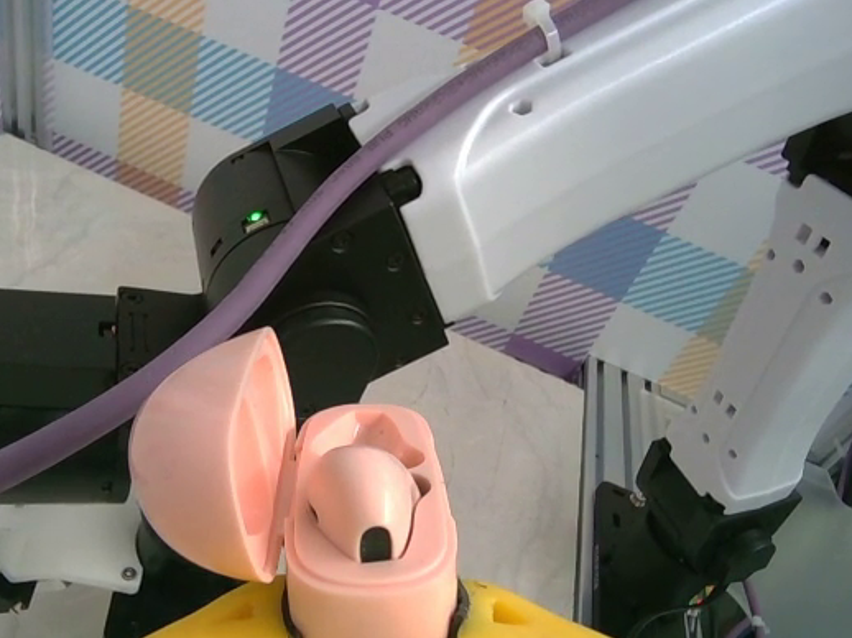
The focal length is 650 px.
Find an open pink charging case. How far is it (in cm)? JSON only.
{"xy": [365, 601], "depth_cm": 6.7}
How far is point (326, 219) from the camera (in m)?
0.166
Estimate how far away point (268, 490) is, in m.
0.080
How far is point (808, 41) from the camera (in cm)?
17.5
